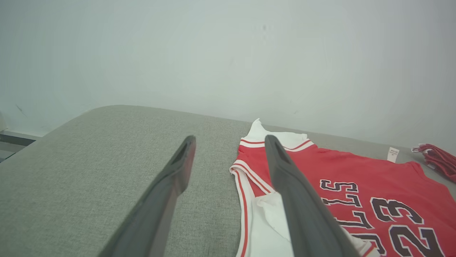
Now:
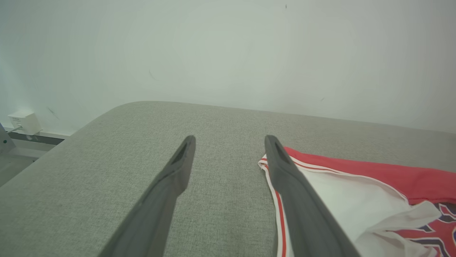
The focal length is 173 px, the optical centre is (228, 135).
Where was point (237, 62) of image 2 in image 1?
[217, 74]
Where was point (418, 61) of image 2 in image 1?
[374, 84]
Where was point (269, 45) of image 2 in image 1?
[247, 62]
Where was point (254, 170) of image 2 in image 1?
[225, 174]
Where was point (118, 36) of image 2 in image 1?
[101, 39]
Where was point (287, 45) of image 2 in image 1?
[263, 63]
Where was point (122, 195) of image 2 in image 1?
[97, 194]
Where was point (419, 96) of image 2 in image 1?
[375, 114]
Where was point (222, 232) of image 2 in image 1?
[191, 228]
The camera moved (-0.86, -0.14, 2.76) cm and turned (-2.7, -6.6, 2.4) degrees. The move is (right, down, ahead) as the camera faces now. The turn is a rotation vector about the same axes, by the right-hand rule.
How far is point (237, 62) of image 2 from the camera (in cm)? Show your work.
Same point in image 1: (217, 74)
Lens distortion: small
Corrected for the turn = (217, 74) rotated by (2.7, 6.6, -2.4) degrees = (234, 65)
Parallax in x = 234 - 237 = -3 px, too small to triangulate
Depth by eye ≈ 54.4 cm
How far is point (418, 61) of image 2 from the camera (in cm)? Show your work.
Same point in image 1: (374, 84)
Lens distortion: too large to triangulate
Depth by eye ≈ 50.0 cm
